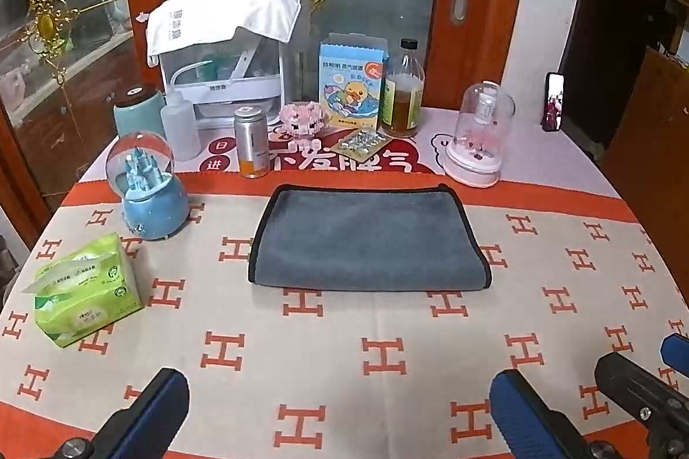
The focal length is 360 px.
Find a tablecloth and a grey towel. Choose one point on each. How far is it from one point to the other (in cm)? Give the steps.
Tablecloth: pixel (385, 360), depth ≈ 36.9 cm
Grey towel: pixel (368, 243), depth ≈ 45.9 cm
Gap in the image plane ≈ 13.0 cm
Depth gap = 45.9 - 36.9 = 9.0 cm
Total distance = √(gap in the image plane² + depth gap²) = √(13.0² + 9.0²) = 15.8 cm
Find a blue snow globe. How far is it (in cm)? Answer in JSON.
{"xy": [151, 191], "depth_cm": 42.5}
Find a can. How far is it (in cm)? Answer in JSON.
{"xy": [250, 141], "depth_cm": 51.6}
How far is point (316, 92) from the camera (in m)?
0.780
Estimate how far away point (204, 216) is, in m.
0.503
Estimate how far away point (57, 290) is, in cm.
32.8
